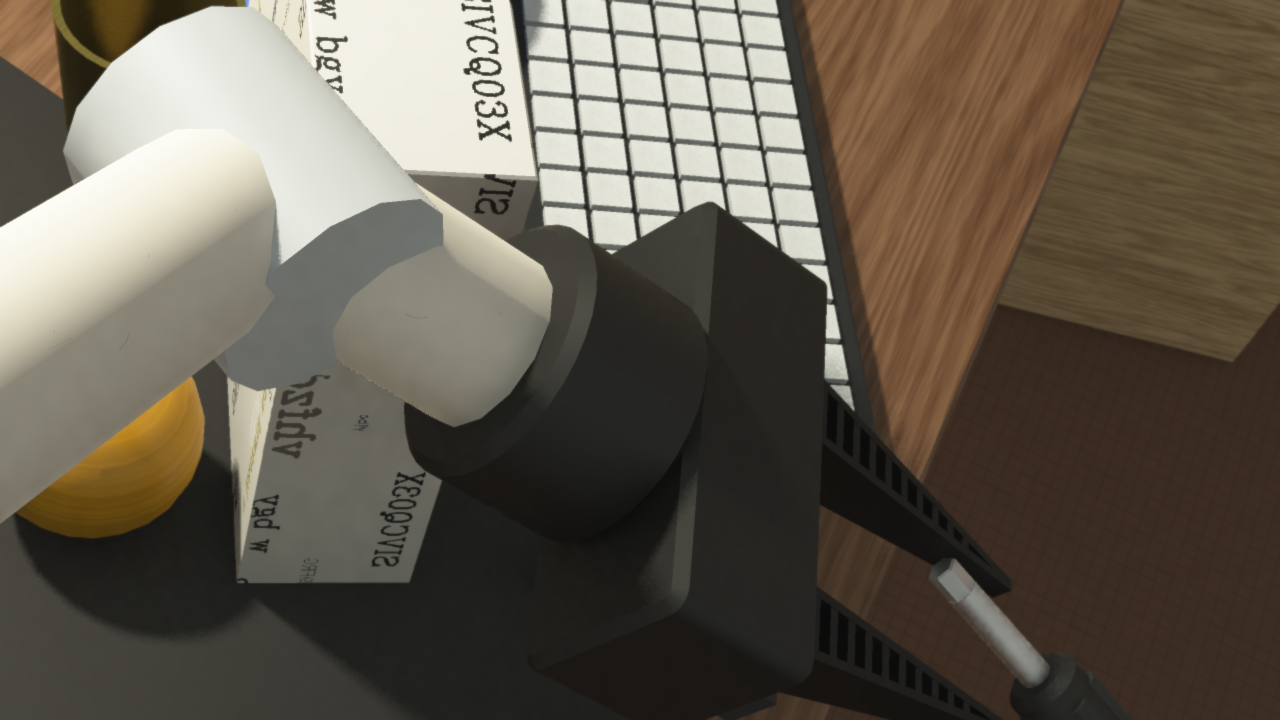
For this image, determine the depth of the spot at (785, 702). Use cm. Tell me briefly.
76.7 cm or so.

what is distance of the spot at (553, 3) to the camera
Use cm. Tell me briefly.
91.4 cm from the camera.

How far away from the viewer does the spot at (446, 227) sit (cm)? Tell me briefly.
Close to 50.5 cm.

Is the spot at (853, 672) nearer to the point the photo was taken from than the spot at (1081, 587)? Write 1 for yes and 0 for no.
1

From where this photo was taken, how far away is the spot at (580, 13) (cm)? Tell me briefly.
About 91.4 cm.

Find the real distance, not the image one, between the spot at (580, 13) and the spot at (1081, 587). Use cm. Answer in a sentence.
It's about 104.7 cm.

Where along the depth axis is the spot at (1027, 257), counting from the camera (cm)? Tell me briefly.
Somewhere near 193.8 cm.

